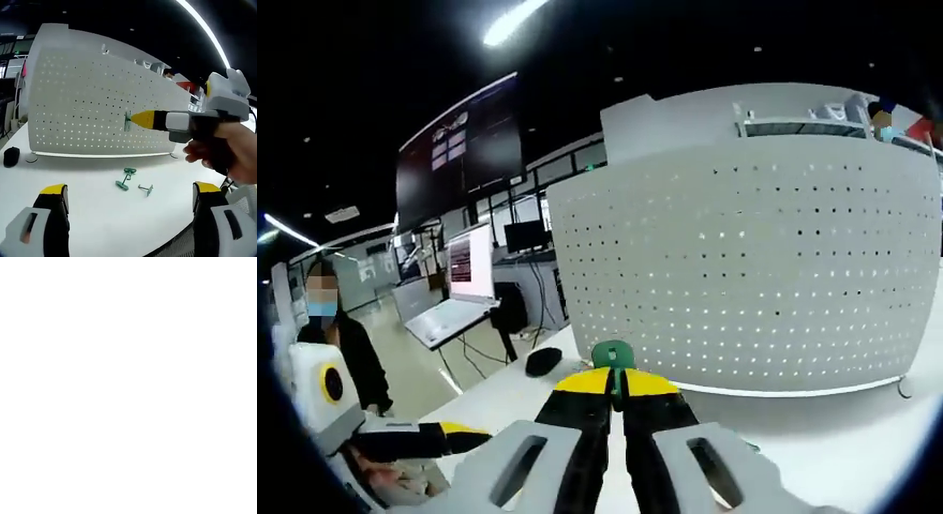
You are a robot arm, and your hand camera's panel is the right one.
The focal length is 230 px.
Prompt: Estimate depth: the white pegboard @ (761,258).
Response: The depth is 0.233 meters.

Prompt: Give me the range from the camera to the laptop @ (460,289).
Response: Depth: 0.675 meters.

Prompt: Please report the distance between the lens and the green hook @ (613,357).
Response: Roughly 0.122 meters.

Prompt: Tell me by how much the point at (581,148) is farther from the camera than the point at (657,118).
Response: The point at (581,148) is farther by 1.268 meters.

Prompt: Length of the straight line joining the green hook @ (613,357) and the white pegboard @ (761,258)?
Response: Best guess: 0.219 meters.

